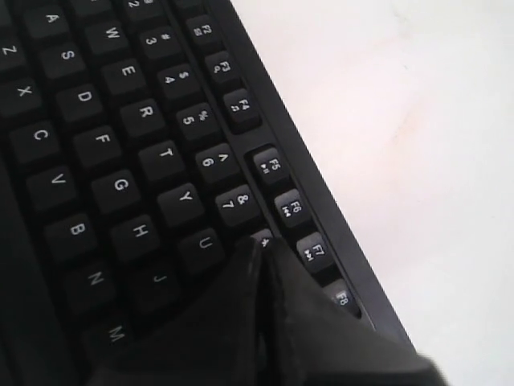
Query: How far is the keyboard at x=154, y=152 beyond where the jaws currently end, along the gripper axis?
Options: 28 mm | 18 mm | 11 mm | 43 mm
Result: 43 mm
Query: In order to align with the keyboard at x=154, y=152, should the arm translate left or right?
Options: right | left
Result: left
